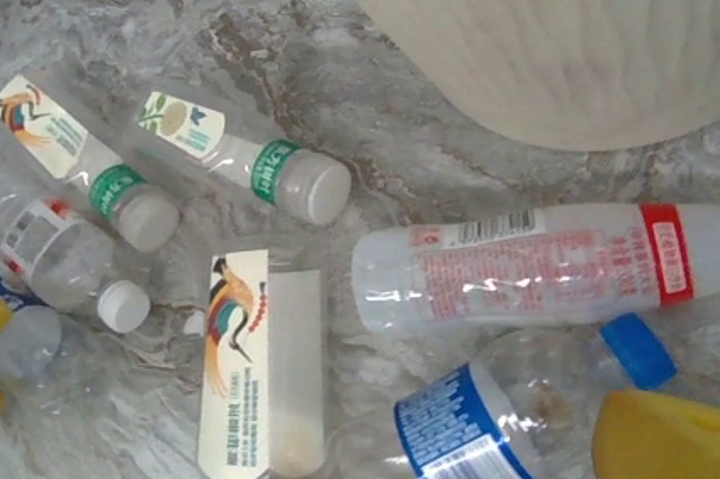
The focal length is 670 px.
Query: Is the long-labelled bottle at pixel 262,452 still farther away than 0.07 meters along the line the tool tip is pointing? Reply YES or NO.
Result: YES
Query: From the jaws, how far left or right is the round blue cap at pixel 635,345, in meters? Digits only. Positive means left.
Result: -0.15
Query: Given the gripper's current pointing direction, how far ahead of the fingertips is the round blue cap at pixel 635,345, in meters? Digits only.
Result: 0.14
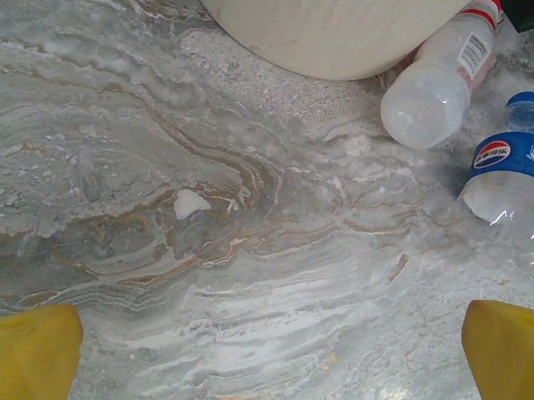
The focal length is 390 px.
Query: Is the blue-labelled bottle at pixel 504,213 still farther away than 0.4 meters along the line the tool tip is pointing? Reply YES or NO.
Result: NO
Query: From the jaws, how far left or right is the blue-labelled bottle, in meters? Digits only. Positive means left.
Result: -0.16
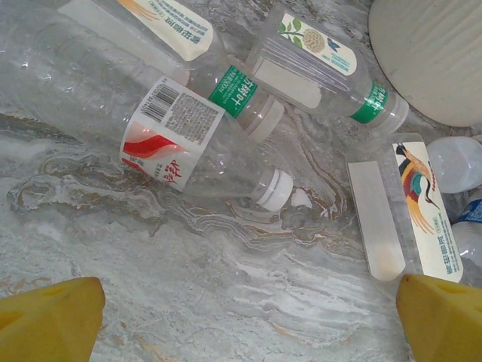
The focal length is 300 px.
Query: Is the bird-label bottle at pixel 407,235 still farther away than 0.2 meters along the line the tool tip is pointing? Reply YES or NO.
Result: NO
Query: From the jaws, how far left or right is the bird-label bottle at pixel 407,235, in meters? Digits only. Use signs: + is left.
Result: -0.13
